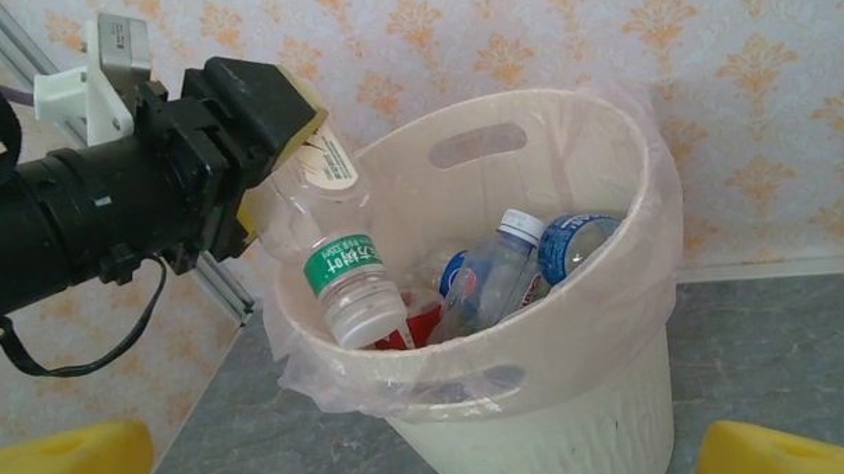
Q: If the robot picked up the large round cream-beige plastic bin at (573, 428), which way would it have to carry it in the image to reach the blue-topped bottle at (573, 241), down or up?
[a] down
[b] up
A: [b]
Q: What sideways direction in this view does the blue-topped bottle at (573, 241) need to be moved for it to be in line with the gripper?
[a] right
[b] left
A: [b]
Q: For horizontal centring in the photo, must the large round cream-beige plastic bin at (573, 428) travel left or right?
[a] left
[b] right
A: [a]
